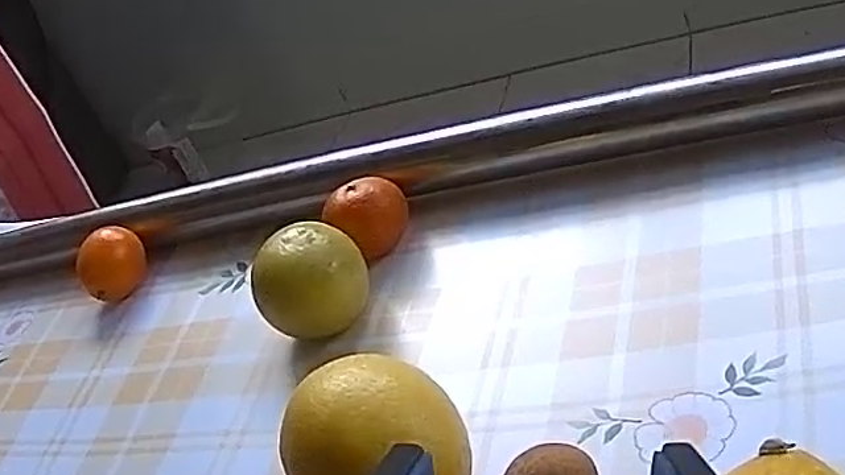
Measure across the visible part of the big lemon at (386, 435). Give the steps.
Physical span ≈ 5.7 cm
Edges: (281, 420), (469, 448)
Apparent span = √((469 − 281)² + (448 − 420)²) = 190 px
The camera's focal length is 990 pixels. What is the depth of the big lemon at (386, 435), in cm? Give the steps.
Distance from the camera = focal length × physical span ÷ apparent span = 990 × 5.7 ÷ 190 = 29.7 cm
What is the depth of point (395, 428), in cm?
27.5
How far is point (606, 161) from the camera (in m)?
0.422
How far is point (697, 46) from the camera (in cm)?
144.4
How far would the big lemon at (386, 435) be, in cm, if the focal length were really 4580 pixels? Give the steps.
Distance from the camera = focal length × physical span ÷ apparent span = 4580 × 5.7 ÷ 190 = 137.4 cm
